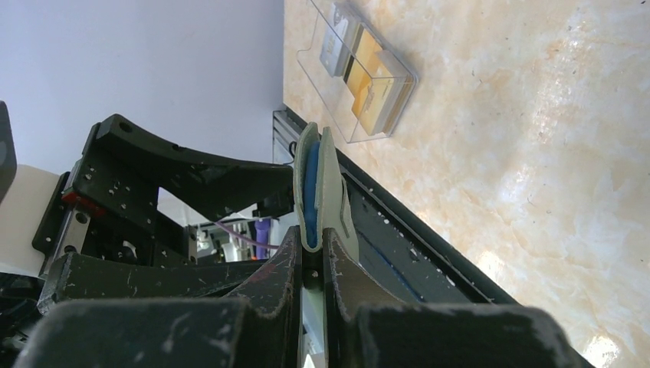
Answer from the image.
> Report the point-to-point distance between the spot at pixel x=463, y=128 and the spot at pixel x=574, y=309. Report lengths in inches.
roughly 7.0 in
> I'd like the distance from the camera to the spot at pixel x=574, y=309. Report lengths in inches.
roughly 10.1 in
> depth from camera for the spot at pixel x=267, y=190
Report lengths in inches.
roughly 9.5 in
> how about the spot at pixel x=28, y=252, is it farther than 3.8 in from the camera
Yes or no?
yes
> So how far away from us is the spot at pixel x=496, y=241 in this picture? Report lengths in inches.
roughly 12.3 in
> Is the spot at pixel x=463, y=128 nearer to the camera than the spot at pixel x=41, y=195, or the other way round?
the spot at pixel x=41, y=195
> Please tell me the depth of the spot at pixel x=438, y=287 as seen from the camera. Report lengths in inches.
roughly 15.5 in
